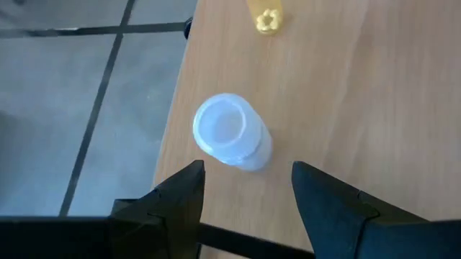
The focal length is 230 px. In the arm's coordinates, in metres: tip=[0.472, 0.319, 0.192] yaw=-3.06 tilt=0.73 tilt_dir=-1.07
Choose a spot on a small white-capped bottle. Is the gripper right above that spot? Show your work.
Small white-capped bottle: at (231, 132)
Spot straight below the gripper: (272, 181)
Error right in the picture: about -0.007 m
Error up in the picture: about 0.017 m
Picture right, in the arm's axes = (cos(yaw), sin(yaw)) = (cos(-3.06), sin(-3.06)) = (-0.997, -0.082)
Picture up, in the arm's axes = (-sin(yaw), cos(yaw)) = (0.082, -0.997)
Move = error right * picture right + error up * picture up = -0.007 * (-0.997, -0.082) + 0.017 * (0.082, -0.997) = (0.008, -0.016) m
New position = tip + move = (0.472, 0.319) + (0.008, -0.016) = (0.480, 0.303) m
Distance to move = sqrt(0.008^2 + (-0.016)^2) = 0.018 m
Lined up (within 0.02 m)? 0.018 < 0.02, so yes
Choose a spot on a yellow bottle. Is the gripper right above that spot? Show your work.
Yellow bottle: at (269, 14)
Spot straight below the gripper: (272, 181)
Error right in the picture: about 0.008 m
Error up in the picture: about 0.119 m
Picture right, in the arm's axes = (cos(yaw), sin(yaw)) = (cos(-3.06), sin(-3.06)) = (-0.997, -0.082)
Picture up, in the arm's axes = (-sin(yaw), cos(yaw)) = (0.082, -0.997)
Move = error right * picture right + error up * picture up = 0.008 * (-0.997, -0.082) + 0.119 * (0.082, -0.997) = (0.002, -0.119) m
New position = tip + move = (0.472, 0.319) + (0.002, -0.119) = (0.474, 0.200) m
Distance to move = sqrt(0.002^2 + (-0.119)^2) = 0.119 m
Lined up (within 0.02 m)? 0.119 >= 0.02, so no
